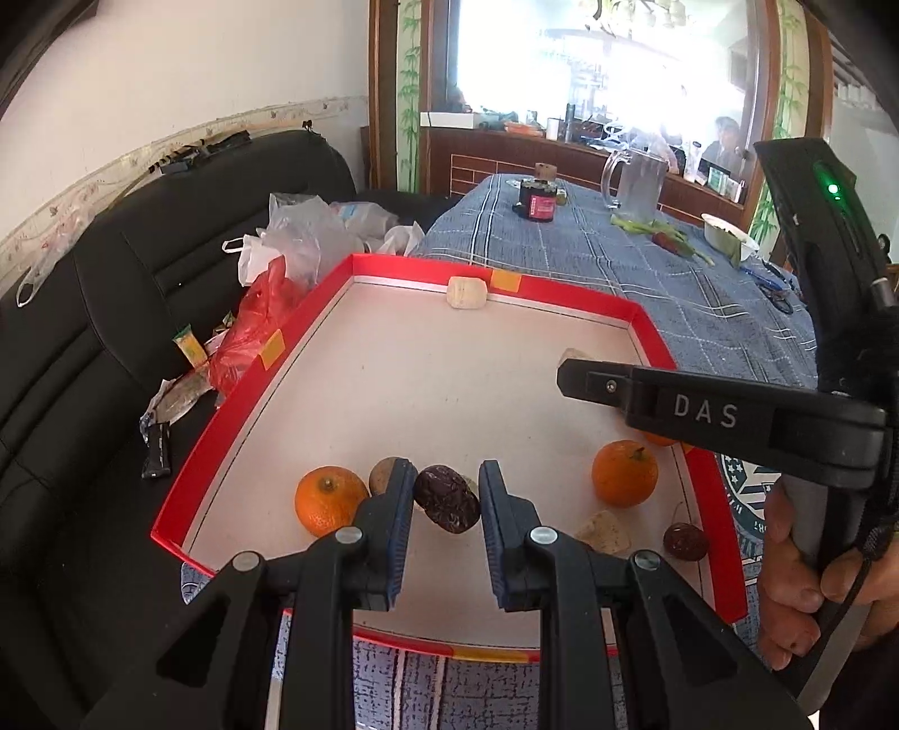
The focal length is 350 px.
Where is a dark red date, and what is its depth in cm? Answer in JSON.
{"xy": [447, 498], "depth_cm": 10.7}
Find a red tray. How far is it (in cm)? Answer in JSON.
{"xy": [568, 296], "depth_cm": 27.2}
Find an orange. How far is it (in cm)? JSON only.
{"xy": [329, 500], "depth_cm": 11.6}
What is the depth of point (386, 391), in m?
0.196
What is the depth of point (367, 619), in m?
0.107
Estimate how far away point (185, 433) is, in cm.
53.7
